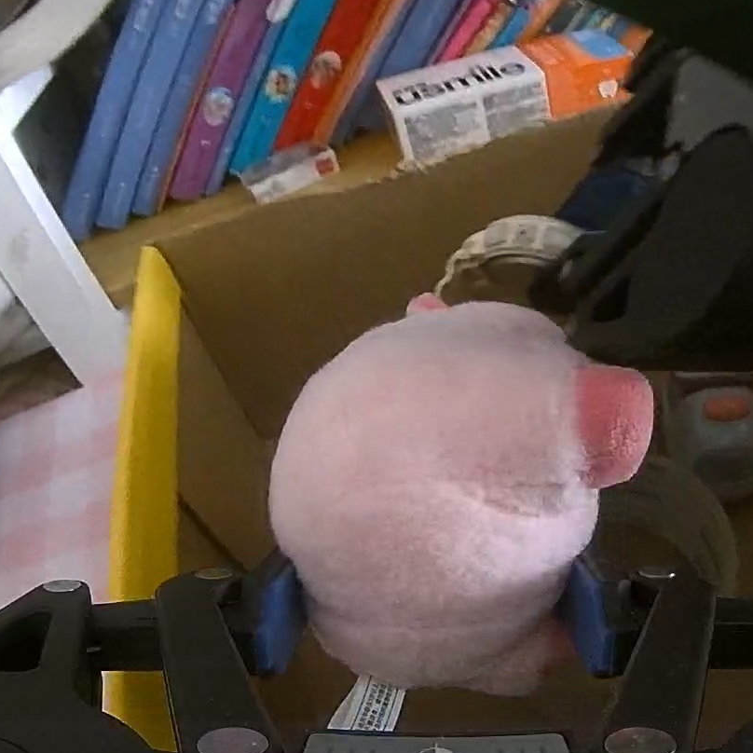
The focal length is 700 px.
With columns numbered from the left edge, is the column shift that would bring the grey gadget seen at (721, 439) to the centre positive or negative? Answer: negative
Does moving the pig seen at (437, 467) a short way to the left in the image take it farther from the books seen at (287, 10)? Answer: no
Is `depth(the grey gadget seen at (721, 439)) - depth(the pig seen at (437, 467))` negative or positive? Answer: positive
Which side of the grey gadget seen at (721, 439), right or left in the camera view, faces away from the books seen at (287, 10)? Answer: right
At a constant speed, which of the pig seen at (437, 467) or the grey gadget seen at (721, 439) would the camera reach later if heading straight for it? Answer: the grey gadget
